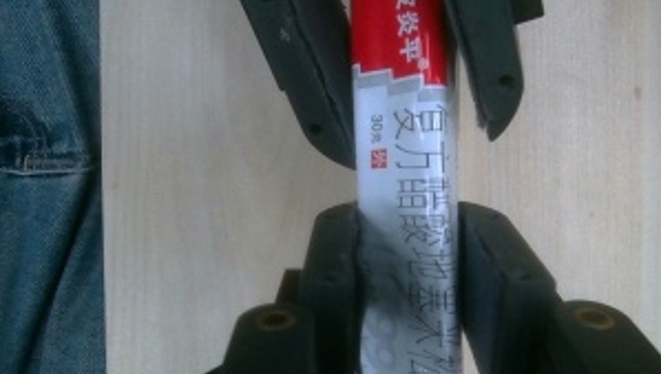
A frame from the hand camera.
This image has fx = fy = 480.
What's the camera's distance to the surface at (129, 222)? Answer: about 0.179 metres
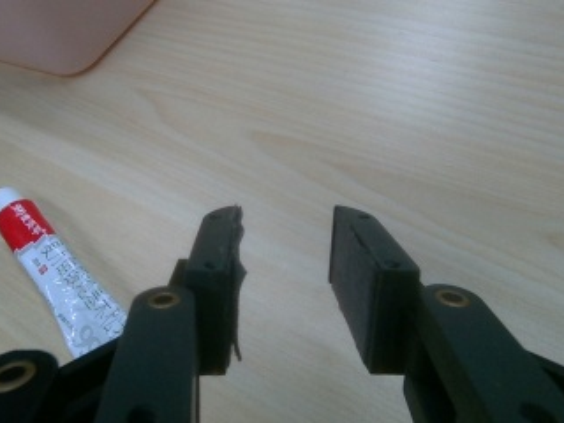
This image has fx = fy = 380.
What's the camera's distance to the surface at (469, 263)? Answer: about 0.156 metres
